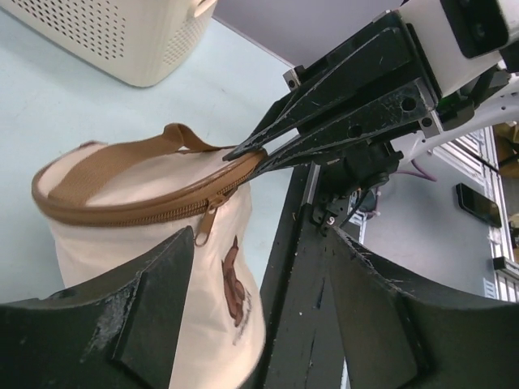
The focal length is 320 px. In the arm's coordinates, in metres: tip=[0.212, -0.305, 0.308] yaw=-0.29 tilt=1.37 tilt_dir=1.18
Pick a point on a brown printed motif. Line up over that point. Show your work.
Brown printed motif: pixel (233, 288)
Spot straight below the gripper: (216, 267)
Offset right in the picture ≈ 0.023 m
Offset up in the picture ≈ -0.006 m
Picture right, in the arm's axes = (cos(yaw), sin(yaw)) = (cos(-0.29), sin(-0.29)) = (0.958, -0.286)
Picture up, in the arm's axes = (-sin(yaw), cos(yaw)) = (0.286, 0.958)
Move = offset right × picture right + offset up × picture up = 0.023 × (0.958, -0.286) + (-0.006) × (0.286, 0.958) = (0.020, -0.012) m
Goal = tip + move = (0.212, -0.305) + (0.020, -0.012) = (0.232, -0.317) m
Length of the move = √(0.020² + (-0.012)²) = 0.023 m
Lined up to begin with (within 0.02 m)? 0.023 ≥ 0.02, so no
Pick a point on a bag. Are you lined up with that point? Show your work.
Bag: pixel (112, 200)
Spot straight below the gripper: (216, 267)
Offset right in the picture ≈ -0.068 m
Offset up in the picture ≈ 0.032 m
Picture right, in the arm's axes = (cos(yaw), sin(yaw)) = (cos(-0.29), sin(-0.29)) = (0.958, -0.286)
Picture up, in the arm's axes = (-sin(yaw), cos(yaw)) = (0.286, 0.958)
Move = offset right × picture right + offset up × picture up = -0.068 × (0.958, -0.286) + 0.032 × (0.286, 0.958) = (-0.056, 0.050) m
Goal = tip + move = (0.212, -0.305) + (-0.056, 0.050) = (0.156, -0.255) m
Length of the move = √((-0.056)² + 0.050²) = 0.075 m
Lined up (within 0.02 m)? 0.075 ≥ 0.02, so no
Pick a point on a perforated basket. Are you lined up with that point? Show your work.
Perforated basket: pixel (135, 40)
Spot straight below the gripper: (216, 267)
Offset right in the picture ≈ -0.091 m
Offset up in the picture ≈ 0.318 m
Picture right, in the arm's axes = (cos(yaw), sin(yaw)) = (cos(-0.29), sin(-0.29)) = (0.958, -0.286)
Picture up, in the arm's axes = (-sin(yaw), cos(yaw)) = (0.286, 0.958)
Move = offset right × picture right + offset up × picture up = -0.091 × (0.958, -0.286) + 0.318 × (0.286, 0.958) = (0.004, 0.331) m
Goal = tip + move = (0.212, -0.305) + (0.004, 0.331) = (0.216, 0.026) m
Length of the move = √(0.004² + 0.331²) = 0.331 m
Lined up (within 0.02 m)? 0.331 ≥ 0.02, so no
